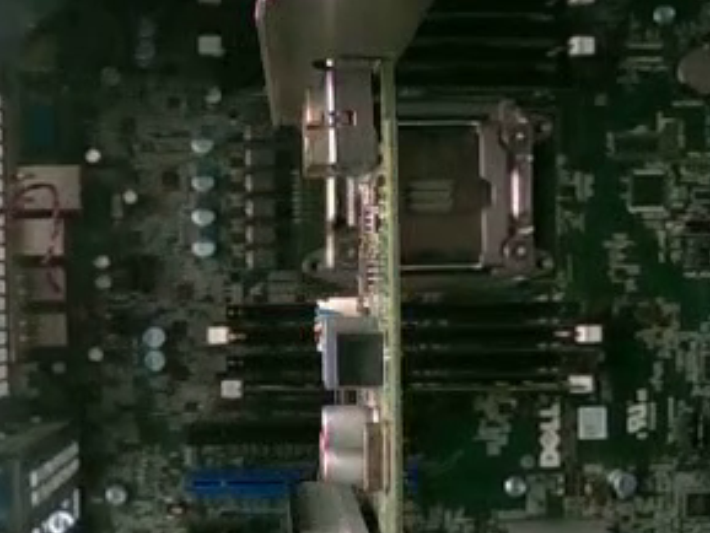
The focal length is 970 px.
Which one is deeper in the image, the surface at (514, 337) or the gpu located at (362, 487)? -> The surface at (514, 337).
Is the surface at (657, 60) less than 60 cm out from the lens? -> Yes.
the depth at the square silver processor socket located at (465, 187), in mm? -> 403 mm.
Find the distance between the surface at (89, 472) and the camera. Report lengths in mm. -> 386 mm.
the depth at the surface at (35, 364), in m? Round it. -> 0.37 m.
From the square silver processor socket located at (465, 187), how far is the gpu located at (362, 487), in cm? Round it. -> 26 cm.
